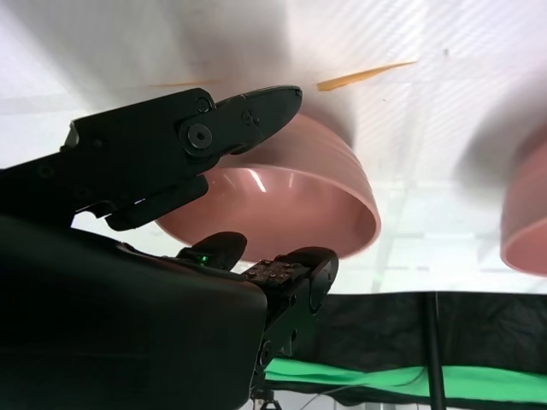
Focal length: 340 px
Q1. camera-to-surface at <332, 225> minus camera-to-surface at <290, 283>, in cm? Roughly is fine. Don't use digits.
A1. nine centimetres

Q2. Can you tell how far the surface at <54, 104> is from the camera, in cm? Roughly is fine. Don't use digits.
A2. twenty centimetres

Q3. Based on this photo, what's the distance between the surface at <426, 295> and the surface at <332, 225>, in cm? Roughly is fine. Don't use digits.
A3. fifty-seven centimetres

Q4. How far is the surface at <290, 283> to the surface at <54, 104>, in cm? Roughly is fine. Don't use digits.
A4. eighteen centimetres

Q5. What's the depth of the surface at <500, 159> in this frame, in cm? Roughly is fine. Don't use digits.
A5. twenty-one centimetres

Q6. What is the distance between the camera and the surface at <221, 353>, in cm? Roughly is fine. Don't use digits.
A6. seven centimetres

Q7. At what distance from the camera does the surface at <273, 277> appear, in cm? Roughly is fine. Don't use digits.
A7. twelve centimetres

